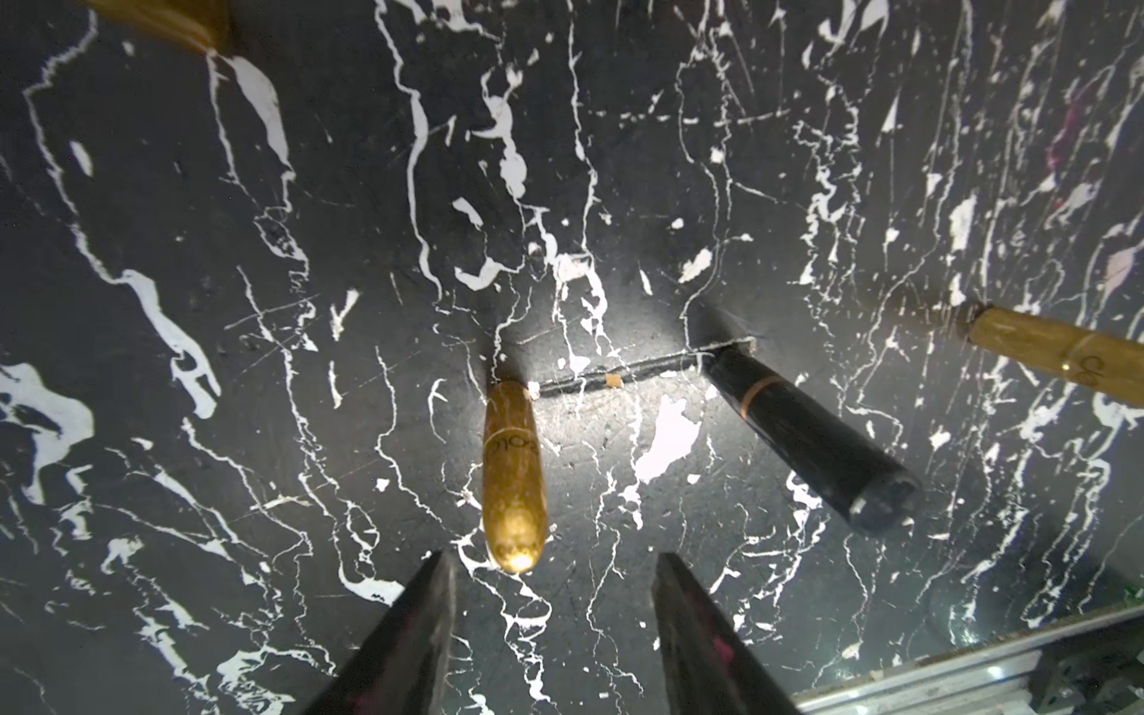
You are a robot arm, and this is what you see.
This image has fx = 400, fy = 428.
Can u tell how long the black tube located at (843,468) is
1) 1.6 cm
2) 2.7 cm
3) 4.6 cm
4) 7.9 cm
4) 7.9 cm
